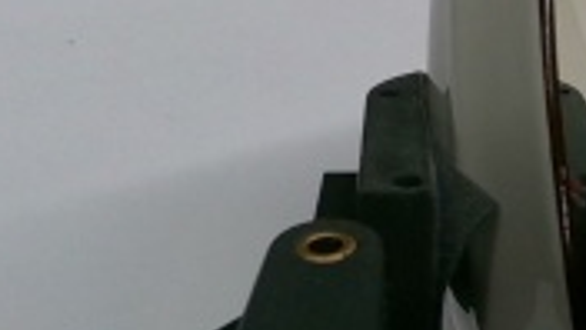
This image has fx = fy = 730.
Q1. what depth is point (504, 251) at
A1. That's 3.1 inches.

Q2. What's the range from the camera to point (288, 301)?
A2. The depth is 2.6 inches.

Q3. what is distance of point (354, 35) to the camera
A3. Around 13.0 inches.

Q4. Determine the distance from point (221, 208) to point (421, 271).
A4. Close to 6.9 inches.

Q5. Report the depth value at point (221, 208).
A5. Estimated at 9.9 inches.

Q6. Need depth of point (421, 271) from the camera.
A6. It's 3.2 inches away.

Q7. Depth check: is point (164, 15) in front of point (431, 218) from the camera's point of view?
A7. no

